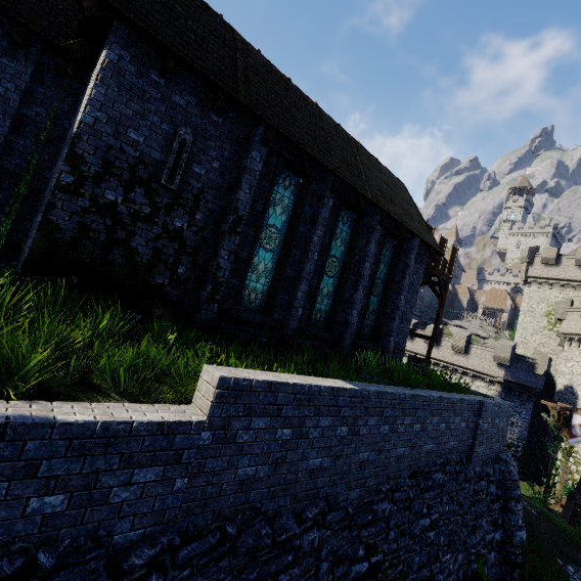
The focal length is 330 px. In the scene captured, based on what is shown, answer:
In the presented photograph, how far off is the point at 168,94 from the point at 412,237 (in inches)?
448

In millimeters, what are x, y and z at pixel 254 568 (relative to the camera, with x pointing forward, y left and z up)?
(5221, 543, -4223)

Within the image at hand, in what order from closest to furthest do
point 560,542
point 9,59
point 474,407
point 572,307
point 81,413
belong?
point 81,413 < point 9,59 < point 474,407 < point 560,542 < point 572,307

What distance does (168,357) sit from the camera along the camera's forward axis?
555cm

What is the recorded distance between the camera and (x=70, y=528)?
365 cm

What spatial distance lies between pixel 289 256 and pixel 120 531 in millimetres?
7806

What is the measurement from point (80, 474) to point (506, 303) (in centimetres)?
8540

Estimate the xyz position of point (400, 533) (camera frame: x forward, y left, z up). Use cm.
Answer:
(805, -265, -579)

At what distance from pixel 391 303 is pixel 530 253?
107 ft

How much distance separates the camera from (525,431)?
101 feet

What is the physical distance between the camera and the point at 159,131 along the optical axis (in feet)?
25.6

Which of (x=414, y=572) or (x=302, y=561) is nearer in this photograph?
(x=302, y=561)

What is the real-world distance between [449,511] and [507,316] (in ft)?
248

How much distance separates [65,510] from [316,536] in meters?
4.31

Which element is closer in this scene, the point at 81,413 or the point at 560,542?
the point at 81,413

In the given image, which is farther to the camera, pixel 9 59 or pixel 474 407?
pixel 474 407

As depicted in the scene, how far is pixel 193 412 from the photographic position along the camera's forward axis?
4.62 metres

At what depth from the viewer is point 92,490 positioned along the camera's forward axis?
147 inches

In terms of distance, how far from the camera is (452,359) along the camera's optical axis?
33722mm

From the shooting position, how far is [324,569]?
6203mm

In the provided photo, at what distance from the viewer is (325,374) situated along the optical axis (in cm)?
889

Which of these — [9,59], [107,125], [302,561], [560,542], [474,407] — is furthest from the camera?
[560,542]

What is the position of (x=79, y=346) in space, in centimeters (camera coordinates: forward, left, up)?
(519, 324, -84)
